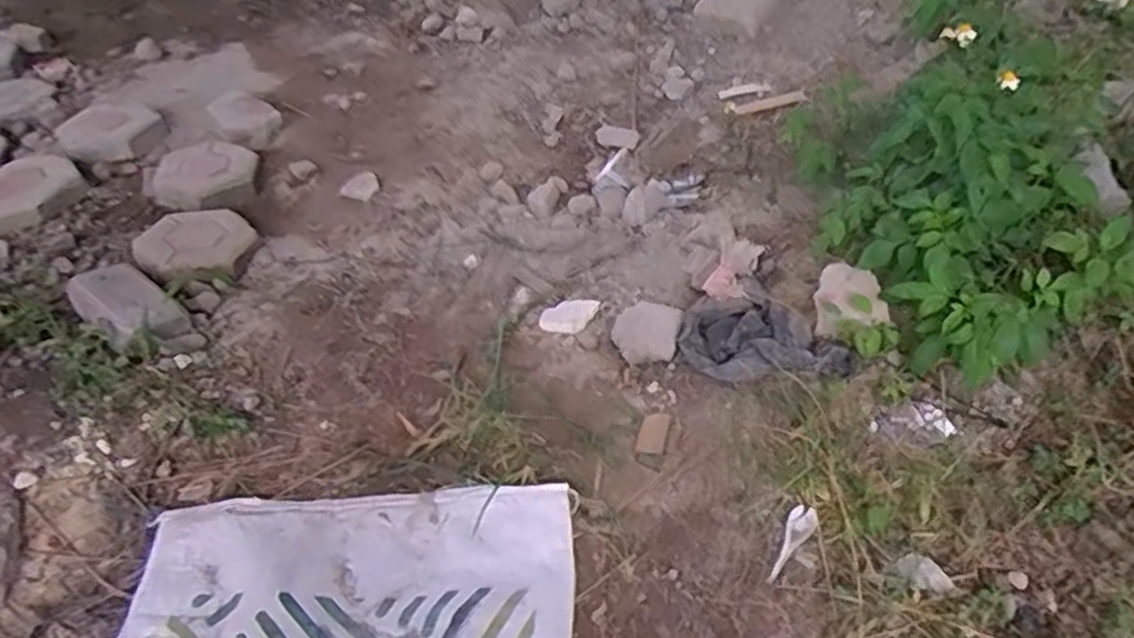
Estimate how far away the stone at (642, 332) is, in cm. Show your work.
Edge pixels: (611, 330), (680, 330)
True size across the view ≈ 11.1 cm
Size in pixels = 680 − 611 = 69 px
Focal length ≈ 740 px
Depth = focal length × true size / size in pixels = 740 × 11.1 / 69 = 119.0 cm
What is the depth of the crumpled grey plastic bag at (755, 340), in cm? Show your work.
Edge pixels: (678, 347), (848, 348)
True size across the view ≈ 25.3 cm
Size in pixels = √((848 − 678)² + (348 − 347)²) = 170 px
Depth = focal length × true size / size in pixels = 740 × 25.3 / 170 = 110.1 cm
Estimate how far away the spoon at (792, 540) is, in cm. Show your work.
Edge pixels: (798, 504), (772, 583)
True size across the view ≈ 10.4 cm
Size in pixels = √((798 − 772)² + (583 − 504)²) = 83 px
Depth = focal length × true size / size in pixels = 740 × 10.4 / 83 = 92.7 cm
